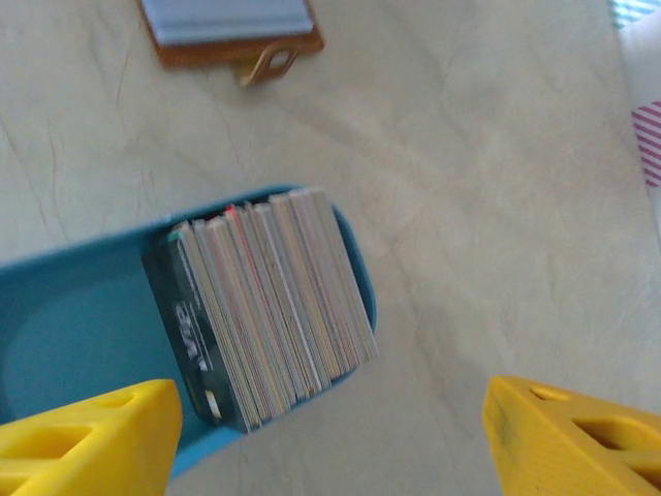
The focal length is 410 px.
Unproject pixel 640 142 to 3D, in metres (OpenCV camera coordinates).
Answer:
(0.341, -0.116, 0.435)

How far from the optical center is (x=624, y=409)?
2.83 inches

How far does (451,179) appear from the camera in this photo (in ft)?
1.000

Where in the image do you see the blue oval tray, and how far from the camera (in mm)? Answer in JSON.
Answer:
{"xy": [62, 320], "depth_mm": 183}

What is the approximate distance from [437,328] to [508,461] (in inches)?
8.07

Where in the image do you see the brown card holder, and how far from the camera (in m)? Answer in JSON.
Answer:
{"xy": [226, 39], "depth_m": 0.227}

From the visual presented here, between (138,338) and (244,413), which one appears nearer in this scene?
(244,413)

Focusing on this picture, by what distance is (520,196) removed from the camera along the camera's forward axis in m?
0.338

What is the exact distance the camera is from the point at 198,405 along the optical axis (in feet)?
0.642

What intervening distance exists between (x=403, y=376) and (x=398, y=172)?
13.9 cm

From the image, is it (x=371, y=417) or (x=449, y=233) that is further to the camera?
(x=449, y=233)

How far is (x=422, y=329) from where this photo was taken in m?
0.279

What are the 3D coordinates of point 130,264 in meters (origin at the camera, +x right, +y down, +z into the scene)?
(-0.096, 0.007, 0.198)

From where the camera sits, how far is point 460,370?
290mm

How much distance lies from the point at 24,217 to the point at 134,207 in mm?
47

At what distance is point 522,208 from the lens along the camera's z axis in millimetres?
338

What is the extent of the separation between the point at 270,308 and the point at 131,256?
0.080 m

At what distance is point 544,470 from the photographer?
70 mm

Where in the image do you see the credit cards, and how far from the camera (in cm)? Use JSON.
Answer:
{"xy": [274, 310], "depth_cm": 17.2}
